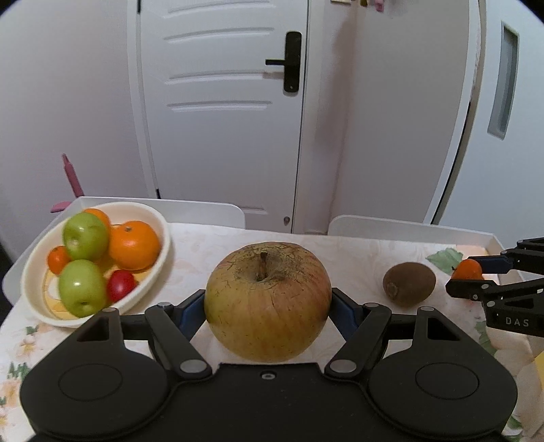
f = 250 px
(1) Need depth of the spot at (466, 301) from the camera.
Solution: I'd estimate 234 mm.
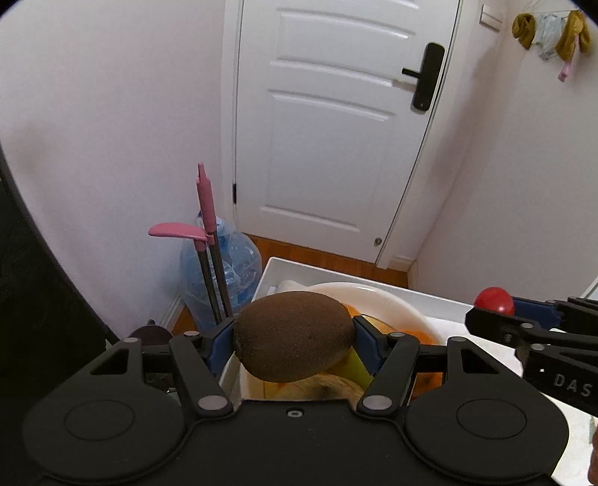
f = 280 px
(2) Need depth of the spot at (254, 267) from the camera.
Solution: I'd estimate 878 mm.
